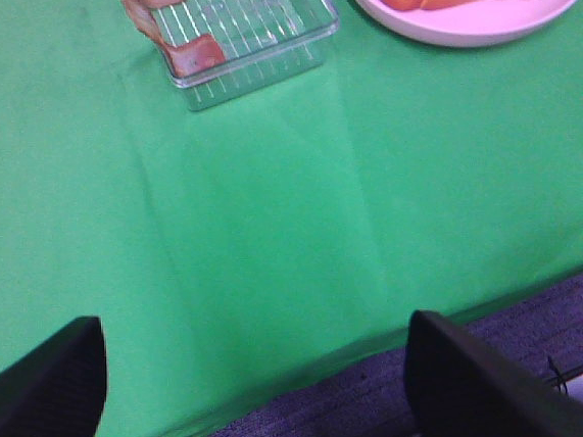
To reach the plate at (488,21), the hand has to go right.
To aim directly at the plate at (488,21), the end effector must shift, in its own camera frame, up.
